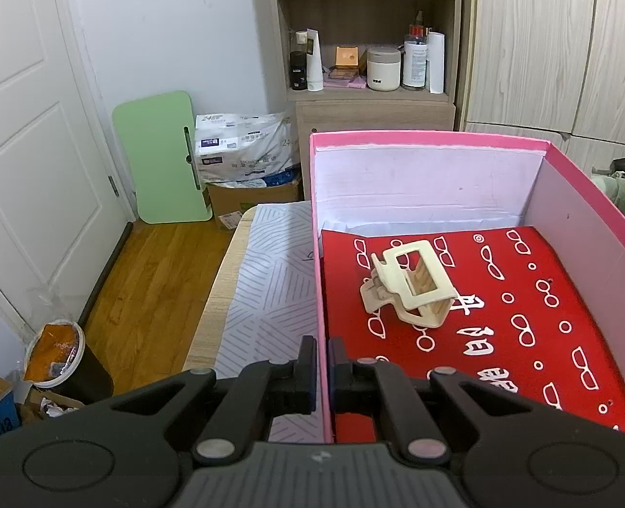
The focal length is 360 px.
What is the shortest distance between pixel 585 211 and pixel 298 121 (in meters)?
0.870

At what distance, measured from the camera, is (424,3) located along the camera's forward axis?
35.15 inches

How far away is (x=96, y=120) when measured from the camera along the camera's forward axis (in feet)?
4.018

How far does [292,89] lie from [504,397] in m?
1.058

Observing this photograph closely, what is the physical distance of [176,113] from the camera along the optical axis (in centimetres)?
125.0

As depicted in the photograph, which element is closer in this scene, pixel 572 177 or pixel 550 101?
pixel 572 177

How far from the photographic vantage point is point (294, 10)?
3.061 ft

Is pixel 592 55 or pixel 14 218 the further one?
pixel 14 218

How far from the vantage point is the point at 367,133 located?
251 millimetres

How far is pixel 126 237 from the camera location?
1.488 metres

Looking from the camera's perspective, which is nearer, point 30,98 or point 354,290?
point 354,290

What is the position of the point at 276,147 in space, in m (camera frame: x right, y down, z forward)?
(-0.121, -0.358, 1.178)

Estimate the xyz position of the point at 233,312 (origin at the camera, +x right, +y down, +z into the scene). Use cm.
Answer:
(-6.1, 4.5, 27.3)

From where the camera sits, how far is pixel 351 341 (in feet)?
0.705

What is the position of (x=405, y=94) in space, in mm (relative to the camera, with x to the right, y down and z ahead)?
(261, -453, 927)

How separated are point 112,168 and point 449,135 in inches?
59.89

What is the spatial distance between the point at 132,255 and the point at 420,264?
1462mm

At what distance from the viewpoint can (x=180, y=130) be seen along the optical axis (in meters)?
1.289

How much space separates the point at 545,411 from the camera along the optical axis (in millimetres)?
61

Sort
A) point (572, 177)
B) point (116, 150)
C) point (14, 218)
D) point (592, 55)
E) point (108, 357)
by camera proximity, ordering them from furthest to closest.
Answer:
point (116, 150) > point (108, 357) > point (14, 218) > point (592, 55) > point (572, 177)

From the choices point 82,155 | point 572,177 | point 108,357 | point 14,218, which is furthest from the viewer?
point 82,155

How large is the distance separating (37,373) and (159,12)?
4.034 ft

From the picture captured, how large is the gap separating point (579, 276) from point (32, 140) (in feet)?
4.503
